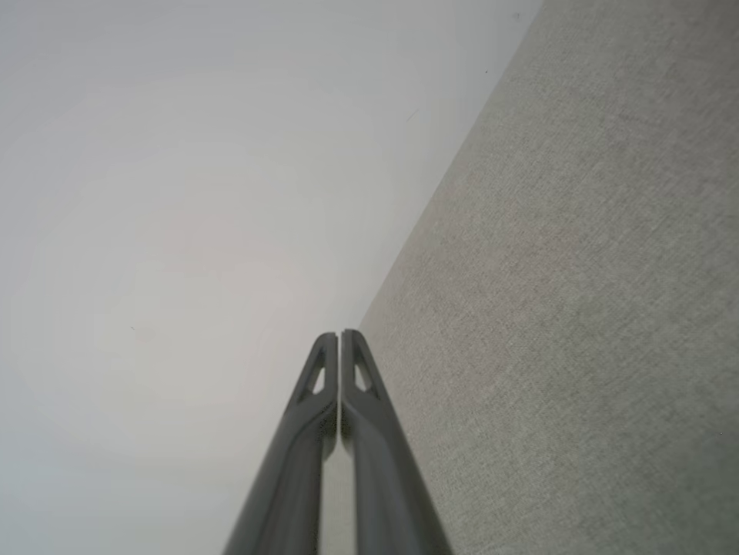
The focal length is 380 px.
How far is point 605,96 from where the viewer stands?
206mm

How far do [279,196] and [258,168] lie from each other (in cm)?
5.0

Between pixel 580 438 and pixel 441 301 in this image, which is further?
pixel 441 301

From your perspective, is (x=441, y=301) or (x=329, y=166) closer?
(x=441, y=301)

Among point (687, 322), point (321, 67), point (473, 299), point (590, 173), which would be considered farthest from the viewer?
point (321, 67)

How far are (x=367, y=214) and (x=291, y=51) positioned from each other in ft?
0.827

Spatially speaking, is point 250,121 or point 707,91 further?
point 250,121

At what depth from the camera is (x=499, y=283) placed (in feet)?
0.771

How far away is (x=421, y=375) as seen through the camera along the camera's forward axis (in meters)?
0.282

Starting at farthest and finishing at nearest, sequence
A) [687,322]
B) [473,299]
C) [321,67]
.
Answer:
[321,67], [473,299], [687,322]

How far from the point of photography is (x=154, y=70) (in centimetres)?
43.3

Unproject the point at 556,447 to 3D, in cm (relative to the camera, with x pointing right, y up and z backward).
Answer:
(8.2, -7.5, -17.4)

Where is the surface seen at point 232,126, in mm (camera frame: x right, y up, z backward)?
(-183, 202, -490)

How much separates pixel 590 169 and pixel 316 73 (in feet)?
1.286

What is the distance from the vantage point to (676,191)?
15.7cm

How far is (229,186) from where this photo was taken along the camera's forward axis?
0.527 m

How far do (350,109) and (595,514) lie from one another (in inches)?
19.43

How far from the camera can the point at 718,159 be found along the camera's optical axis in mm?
146

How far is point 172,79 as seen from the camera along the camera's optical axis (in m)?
0.444

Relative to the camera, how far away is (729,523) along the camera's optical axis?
0.388 ft

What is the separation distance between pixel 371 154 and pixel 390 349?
0.319 meters

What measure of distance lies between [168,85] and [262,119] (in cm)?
12.1

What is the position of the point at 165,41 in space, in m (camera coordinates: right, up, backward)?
(-0.243, 0.283, -0.422)
